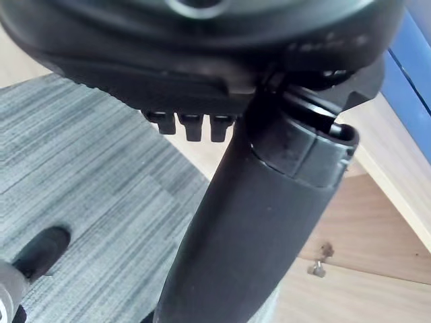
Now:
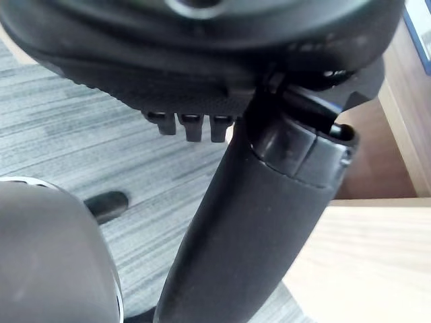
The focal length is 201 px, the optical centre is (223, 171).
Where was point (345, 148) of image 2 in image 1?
on the gripper
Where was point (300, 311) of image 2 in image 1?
hidden
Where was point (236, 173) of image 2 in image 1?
on the gripper
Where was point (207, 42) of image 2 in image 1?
on the gripper
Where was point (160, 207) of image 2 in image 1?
[111, 227]
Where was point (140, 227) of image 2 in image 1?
[96, 256]
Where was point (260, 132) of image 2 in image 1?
on the gripper
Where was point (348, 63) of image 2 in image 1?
on the gripper
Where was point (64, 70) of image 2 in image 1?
on the gripper
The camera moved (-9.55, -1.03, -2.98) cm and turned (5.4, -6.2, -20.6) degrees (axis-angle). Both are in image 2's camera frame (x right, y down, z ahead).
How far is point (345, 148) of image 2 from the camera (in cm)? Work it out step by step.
Match in image 1: it moves with the camera, so can't triangulate
Depth ≈ 4.8 cm
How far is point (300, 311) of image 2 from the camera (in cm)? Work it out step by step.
Match in image 1: hidden, so can't triangulate
Depth ≈ 70.4 cm
